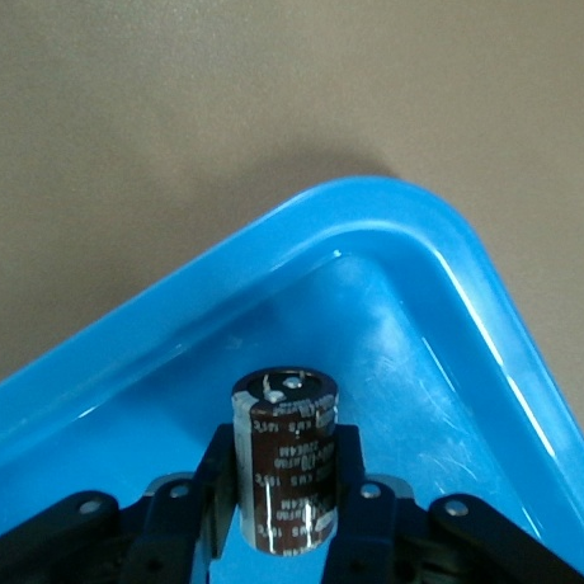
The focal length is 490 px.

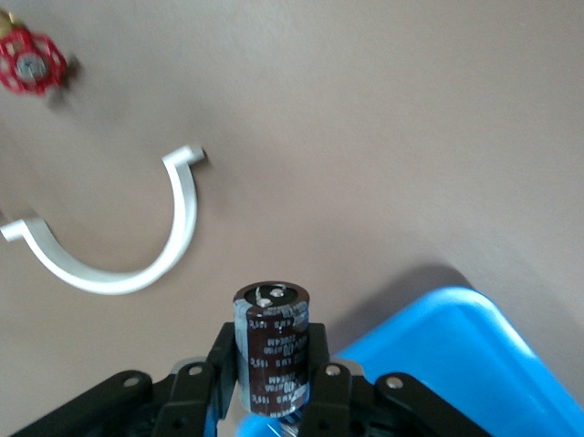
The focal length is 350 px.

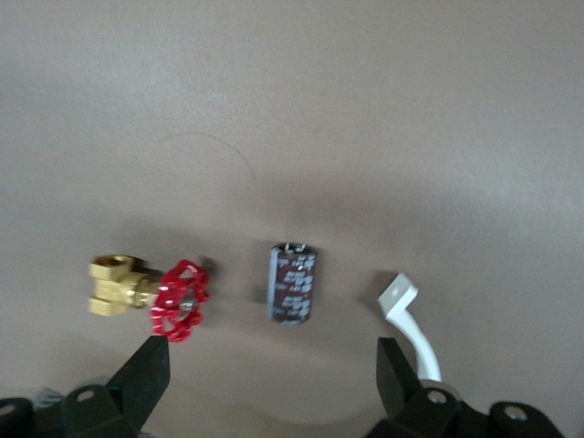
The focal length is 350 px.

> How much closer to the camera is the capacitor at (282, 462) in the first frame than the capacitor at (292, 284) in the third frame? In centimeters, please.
8.7
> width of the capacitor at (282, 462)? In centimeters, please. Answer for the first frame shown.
2.8
